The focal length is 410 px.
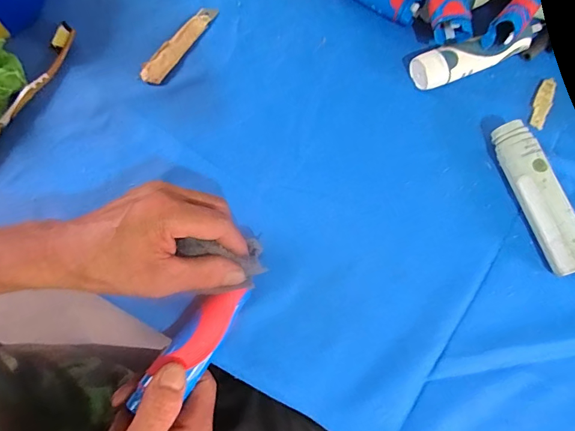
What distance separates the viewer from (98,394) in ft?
1.28

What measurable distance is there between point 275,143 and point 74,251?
20.0 centimetres

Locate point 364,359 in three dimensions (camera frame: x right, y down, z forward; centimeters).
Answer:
(6.3, 11.8, 33.6)

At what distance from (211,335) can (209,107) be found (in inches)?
8.61

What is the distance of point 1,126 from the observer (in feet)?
1.25

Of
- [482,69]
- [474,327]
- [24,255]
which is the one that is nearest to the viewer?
[24,255]

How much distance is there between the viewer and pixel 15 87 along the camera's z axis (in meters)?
0.39

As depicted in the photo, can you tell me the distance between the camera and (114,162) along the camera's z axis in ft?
1.25

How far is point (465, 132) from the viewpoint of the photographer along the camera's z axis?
0.40 metres

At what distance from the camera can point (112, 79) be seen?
0.40 metres

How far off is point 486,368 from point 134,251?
0.955 ft

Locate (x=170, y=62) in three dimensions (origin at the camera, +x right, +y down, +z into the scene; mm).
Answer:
(-118, -155, 415)

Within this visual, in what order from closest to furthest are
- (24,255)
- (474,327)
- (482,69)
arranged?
(24,255) < (474,327) < (482,69)

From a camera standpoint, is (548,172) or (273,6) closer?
(548,172)

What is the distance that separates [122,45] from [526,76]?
0.42m

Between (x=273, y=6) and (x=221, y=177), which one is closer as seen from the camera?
(x=221, y=177)

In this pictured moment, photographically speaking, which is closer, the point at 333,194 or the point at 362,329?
the point at 362,329

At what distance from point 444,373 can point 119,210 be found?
0.927 feet

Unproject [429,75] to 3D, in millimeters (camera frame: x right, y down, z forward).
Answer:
(138, -136, 397)

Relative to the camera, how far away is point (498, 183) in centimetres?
38.4

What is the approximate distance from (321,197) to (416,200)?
0.09 metres

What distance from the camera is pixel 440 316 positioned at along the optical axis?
348 millimetres

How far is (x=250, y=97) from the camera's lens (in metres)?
0.41
